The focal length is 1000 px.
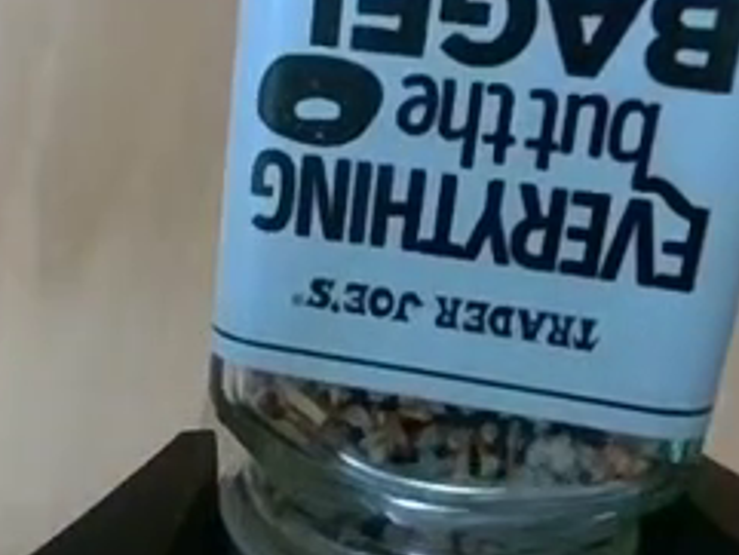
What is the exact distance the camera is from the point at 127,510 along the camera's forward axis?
0.08 metres

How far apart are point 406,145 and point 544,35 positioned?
0.01m

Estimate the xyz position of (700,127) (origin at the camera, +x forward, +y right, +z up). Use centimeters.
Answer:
(7.6, 2.4, 1.1)

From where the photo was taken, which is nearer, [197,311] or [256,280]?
[256,280]

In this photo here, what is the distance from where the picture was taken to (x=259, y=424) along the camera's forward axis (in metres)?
0.09

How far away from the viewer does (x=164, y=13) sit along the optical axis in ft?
0.58

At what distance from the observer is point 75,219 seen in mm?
180

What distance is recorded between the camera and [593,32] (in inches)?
2.94

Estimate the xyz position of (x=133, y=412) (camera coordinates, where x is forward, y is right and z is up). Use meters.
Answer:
(0.192, -0.047, -0.027)

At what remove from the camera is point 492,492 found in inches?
3.26

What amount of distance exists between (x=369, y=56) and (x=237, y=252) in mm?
19

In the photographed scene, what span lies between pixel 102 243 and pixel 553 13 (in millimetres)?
126

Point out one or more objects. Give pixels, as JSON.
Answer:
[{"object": "silver-capped clear jar", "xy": [498, 90]}]

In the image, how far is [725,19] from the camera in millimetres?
74

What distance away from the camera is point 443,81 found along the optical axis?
0.08m
